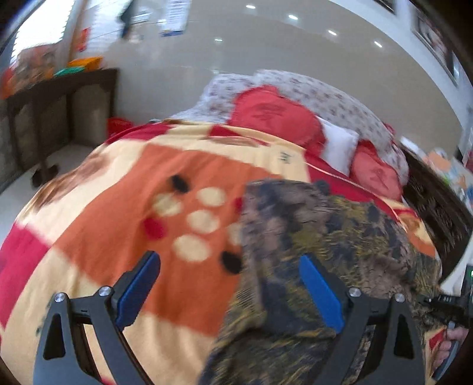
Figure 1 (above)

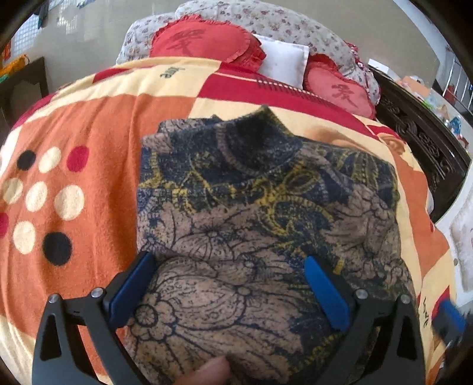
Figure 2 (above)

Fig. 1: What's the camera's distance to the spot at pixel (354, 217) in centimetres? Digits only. 25.4
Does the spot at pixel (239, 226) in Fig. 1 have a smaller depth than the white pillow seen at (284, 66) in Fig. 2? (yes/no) Yes.
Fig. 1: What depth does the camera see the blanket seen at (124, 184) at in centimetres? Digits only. 23.2
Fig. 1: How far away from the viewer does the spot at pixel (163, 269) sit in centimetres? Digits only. 16.6
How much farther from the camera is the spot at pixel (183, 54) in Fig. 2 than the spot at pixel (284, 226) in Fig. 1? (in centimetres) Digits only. 17.5
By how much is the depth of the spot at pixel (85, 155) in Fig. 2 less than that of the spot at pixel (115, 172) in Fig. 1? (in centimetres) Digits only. 14.1
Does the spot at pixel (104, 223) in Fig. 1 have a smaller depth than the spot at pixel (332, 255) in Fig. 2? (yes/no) No.
